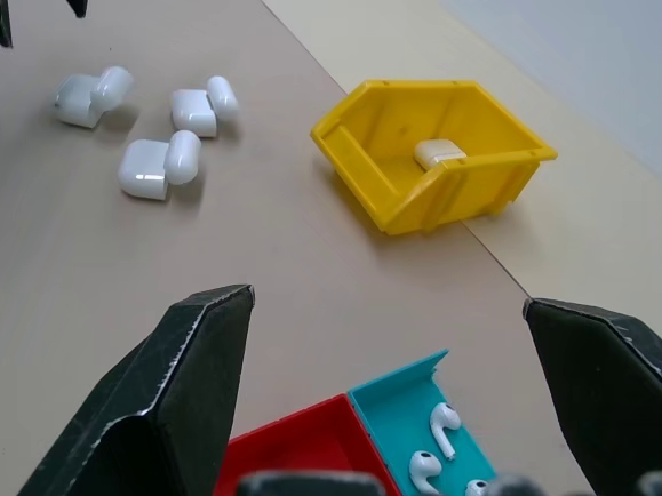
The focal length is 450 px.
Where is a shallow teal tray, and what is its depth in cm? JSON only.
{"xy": [395, 405], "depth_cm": 25.2}
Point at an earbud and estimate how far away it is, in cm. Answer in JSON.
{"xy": [425, 465], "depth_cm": 22.7}
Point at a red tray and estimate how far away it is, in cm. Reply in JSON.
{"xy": [324, 437], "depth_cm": 22.5}
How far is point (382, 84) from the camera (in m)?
0.36
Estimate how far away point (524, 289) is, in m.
0.35
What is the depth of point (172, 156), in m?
0.29
